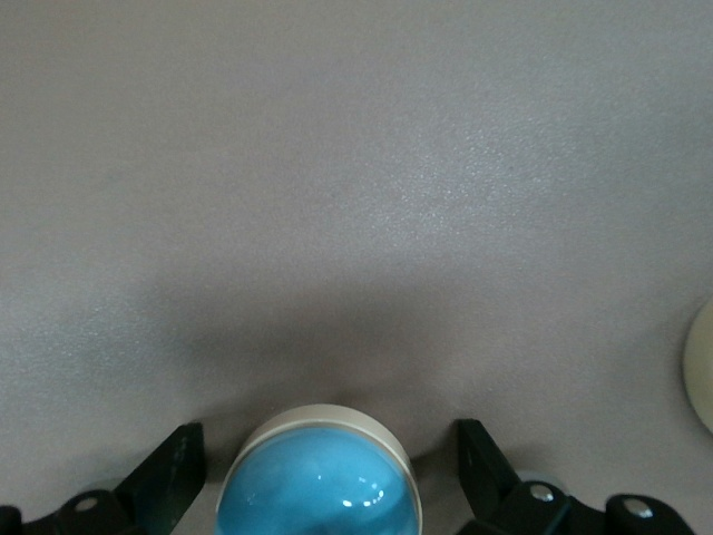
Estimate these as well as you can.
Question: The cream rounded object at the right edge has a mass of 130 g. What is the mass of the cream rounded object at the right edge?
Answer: 130 g

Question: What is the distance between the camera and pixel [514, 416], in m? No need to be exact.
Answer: approx. 0.14 metres

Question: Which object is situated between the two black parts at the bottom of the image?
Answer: A glossy blue dome with a pale rim

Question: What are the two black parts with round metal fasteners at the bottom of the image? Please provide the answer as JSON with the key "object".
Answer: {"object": "gripper fingers"}

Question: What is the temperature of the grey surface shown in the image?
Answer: The temperature of the grey surface cannot be determined from the image.

